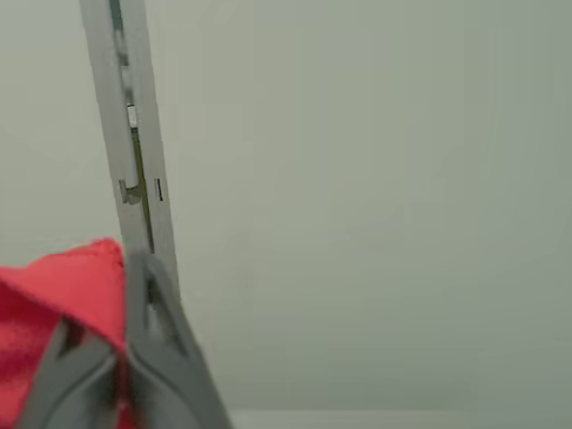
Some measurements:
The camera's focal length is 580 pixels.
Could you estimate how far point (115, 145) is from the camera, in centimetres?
75.7 centimetres, roughly.
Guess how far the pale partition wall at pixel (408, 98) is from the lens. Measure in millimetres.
I'd say 764 millimetres.
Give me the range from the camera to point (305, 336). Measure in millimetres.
Point (305, 336) sits about 885 millimetres away.
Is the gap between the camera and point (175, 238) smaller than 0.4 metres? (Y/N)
N
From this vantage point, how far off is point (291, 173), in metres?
About 0.789 metres from the camera.
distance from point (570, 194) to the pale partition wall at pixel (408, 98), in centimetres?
Roughly 23.1 centimetres in a straight line.
